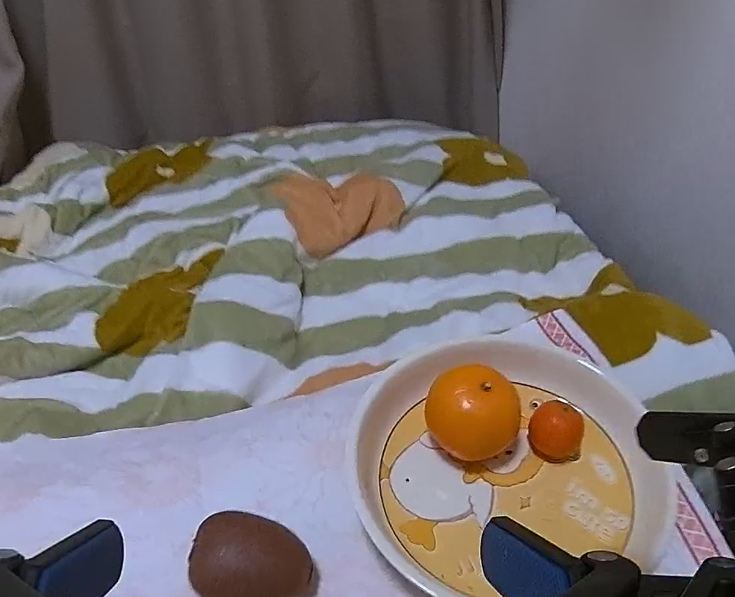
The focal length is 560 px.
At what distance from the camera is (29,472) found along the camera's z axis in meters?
0.326

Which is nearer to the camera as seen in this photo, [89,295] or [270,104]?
[89,295]

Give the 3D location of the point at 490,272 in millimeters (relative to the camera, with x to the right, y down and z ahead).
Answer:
(180, -41, 809)

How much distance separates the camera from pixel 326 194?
3.018 feet

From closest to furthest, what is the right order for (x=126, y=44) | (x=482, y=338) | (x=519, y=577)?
1. (x=519, y=577)
2. (x=482, y=338)
3. (x=126, y=44)

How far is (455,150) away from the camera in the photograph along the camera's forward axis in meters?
1.122

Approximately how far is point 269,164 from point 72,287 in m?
0.457

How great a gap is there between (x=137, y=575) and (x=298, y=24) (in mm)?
1277

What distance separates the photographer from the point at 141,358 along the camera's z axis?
654 millimetres

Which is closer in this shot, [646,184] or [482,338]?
[482,338]

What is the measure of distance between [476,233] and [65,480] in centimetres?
71.1

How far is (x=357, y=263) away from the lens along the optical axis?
0.841 m

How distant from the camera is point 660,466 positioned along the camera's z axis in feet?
0.983

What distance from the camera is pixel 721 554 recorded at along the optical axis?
27.1 centimetres

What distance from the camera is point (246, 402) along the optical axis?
1.910ft

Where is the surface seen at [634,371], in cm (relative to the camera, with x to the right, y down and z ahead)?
(28.8, 6.6, 54.7)

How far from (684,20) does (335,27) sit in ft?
2.713
